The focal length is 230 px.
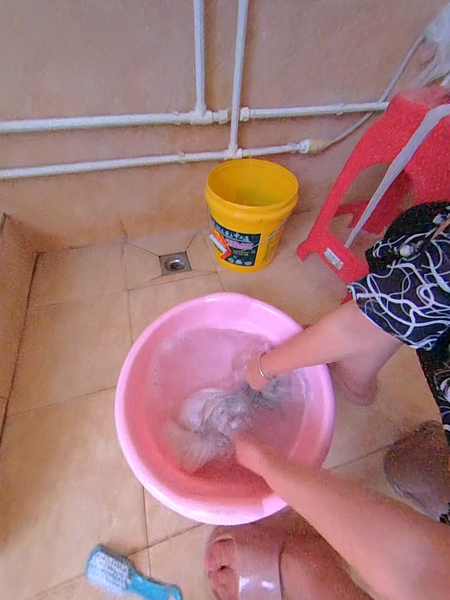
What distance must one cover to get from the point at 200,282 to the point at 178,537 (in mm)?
599

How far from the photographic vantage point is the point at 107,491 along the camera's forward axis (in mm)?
454

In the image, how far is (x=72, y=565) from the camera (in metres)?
0.383

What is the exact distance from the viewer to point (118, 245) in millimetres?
838

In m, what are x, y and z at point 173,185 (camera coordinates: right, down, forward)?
(-0.171, -0.384, 0.770)

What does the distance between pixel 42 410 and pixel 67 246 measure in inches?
20.00

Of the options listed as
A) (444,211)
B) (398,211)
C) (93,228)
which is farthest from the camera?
(93,228)

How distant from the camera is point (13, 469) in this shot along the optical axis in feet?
1.543

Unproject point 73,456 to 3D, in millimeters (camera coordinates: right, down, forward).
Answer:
(-319, 330, 484)

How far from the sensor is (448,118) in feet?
1.437

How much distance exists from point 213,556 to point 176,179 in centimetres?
91.0

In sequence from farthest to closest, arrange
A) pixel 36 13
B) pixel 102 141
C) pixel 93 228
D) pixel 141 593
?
pixel 93 228, pixel 102 141, pixel 36 13, pixel 141 593

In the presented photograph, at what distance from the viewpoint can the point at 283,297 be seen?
783 mm

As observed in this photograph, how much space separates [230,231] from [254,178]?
23.0cm

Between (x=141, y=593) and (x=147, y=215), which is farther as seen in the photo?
(x=147, y=215)

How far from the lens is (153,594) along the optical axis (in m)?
0.366

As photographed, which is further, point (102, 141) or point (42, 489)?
point (102, 141)

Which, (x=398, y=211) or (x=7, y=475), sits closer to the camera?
(x=7, y=475)

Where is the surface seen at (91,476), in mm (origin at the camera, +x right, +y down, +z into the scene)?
(-271, 359, 467)

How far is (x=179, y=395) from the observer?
0.496m

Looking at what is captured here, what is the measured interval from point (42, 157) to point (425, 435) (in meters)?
1.179

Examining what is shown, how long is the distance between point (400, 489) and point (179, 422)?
1.516 ft

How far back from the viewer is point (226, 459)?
1.308 feet
